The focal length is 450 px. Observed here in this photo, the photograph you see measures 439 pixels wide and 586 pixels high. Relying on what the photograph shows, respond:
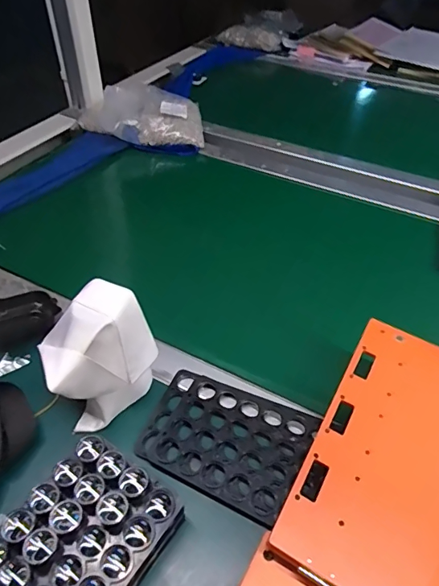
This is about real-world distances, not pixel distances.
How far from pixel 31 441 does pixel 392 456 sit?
1.023 feet

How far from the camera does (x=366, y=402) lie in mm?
384

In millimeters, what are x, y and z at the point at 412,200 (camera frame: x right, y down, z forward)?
(312, -149, 727)

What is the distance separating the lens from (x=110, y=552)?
32.3 centimetres

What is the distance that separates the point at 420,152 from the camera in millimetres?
1126

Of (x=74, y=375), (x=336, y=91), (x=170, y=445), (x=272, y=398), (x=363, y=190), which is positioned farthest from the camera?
(x=336, y=91)

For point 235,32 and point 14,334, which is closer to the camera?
point 14,334

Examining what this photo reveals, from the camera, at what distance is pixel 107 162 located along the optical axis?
0.818 metres

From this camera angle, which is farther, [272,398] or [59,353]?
[272,398]

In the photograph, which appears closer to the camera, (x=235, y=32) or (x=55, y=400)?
(x=55, y=400)

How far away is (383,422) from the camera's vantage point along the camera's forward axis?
1.221 feet

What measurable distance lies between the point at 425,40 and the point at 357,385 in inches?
46.85

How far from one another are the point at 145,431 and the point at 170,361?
0.082m

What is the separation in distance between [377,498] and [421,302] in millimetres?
324

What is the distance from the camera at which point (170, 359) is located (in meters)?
0.477

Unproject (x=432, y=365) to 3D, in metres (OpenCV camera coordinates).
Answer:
(0.195, 0.066, 0.410)

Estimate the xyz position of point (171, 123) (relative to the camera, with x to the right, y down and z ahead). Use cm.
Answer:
(-8.7, -30.7, 81.3)

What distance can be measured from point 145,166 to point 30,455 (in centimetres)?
58.7

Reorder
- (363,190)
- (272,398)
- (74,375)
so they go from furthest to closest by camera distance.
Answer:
(363,190) > (272,398) > (74,375)

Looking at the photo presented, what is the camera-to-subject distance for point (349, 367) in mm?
405

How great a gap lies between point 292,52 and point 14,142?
2.497 feet

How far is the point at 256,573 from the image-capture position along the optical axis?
315 mm

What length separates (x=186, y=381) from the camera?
1.531 ft
